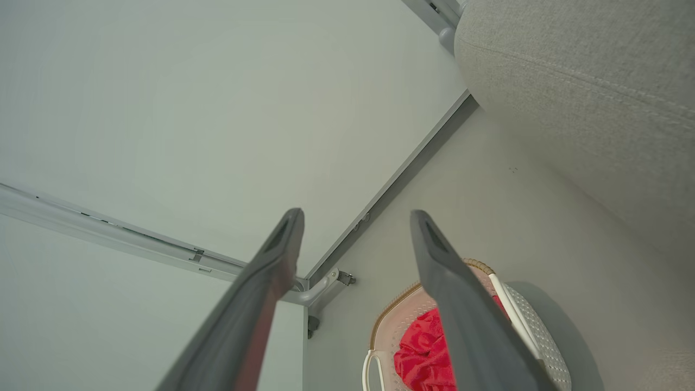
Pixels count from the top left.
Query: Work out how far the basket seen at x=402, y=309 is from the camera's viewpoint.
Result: Approximately 51.5 cm
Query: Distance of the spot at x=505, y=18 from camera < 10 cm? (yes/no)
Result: No
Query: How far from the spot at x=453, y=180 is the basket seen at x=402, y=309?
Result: Approximately 38.6 cm
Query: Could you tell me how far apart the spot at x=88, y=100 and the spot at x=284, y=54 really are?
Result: Approximately 49.1 cm
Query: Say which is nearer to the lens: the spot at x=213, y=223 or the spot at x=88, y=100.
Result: The spot at x=88, y=100
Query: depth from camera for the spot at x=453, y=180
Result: Approximately 72.9 cm
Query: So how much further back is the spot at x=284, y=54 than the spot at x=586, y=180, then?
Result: Approximately 34.6 cm
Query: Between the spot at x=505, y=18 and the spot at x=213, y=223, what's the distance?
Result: Approximately 90.8 cm
